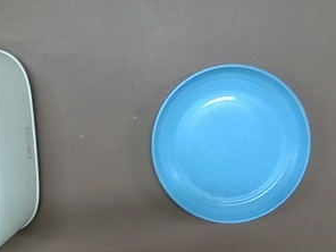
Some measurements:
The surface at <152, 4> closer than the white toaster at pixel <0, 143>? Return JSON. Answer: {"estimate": false}
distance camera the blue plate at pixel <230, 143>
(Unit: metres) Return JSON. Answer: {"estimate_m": 0.569}
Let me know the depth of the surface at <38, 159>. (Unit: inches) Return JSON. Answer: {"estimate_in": 22.4}
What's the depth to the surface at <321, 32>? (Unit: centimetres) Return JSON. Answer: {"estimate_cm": 57.1}
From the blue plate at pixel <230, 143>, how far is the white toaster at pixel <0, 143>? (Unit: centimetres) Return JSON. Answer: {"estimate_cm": 28.2}
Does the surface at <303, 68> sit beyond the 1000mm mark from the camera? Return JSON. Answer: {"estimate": false}
